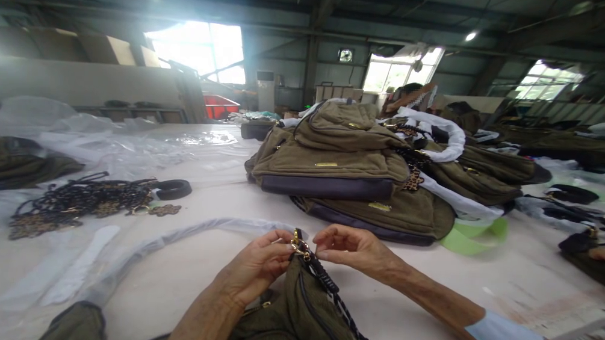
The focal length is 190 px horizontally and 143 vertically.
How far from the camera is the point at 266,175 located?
0.394 m

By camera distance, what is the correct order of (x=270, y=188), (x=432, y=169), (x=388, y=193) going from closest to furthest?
(x=388, y=193), (x=270, y=188), (x=432, y=169)

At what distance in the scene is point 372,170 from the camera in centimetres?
36.6

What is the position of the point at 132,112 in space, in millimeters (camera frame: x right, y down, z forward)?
(-1781, -792, 2006)

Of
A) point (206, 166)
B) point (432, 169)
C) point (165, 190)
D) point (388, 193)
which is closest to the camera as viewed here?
point (388, 193)

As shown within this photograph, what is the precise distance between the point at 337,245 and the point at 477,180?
1.167 ft

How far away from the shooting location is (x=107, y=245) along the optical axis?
0.315 metres

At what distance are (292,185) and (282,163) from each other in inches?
2.87

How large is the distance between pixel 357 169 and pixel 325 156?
0.081 meters

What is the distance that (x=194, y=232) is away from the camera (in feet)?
1.164

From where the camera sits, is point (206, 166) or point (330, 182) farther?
point (206, 166)

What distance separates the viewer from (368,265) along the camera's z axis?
0.210m

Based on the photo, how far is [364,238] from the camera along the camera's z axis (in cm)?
23.4

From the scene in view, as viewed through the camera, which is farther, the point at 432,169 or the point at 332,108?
the point at 332,108

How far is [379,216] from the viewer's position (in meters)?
0.369

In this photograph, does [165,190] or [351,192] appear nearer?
[351,192]

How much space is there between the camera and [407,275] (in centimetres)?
20.6

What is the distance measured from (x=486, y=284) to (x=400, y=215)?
0.622 ft

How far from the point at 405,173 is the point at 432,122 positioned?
289 mm

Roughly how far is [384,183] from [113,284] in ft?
1.533

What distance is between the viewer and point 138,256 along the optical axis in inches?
11.24

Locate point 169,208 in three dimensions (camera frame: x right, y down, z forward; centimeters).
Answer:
(-32.6, 12.7, 43.7)

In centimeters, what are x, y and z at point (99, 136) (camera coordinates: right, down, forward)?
(-82.3, -17.6, 76.0)
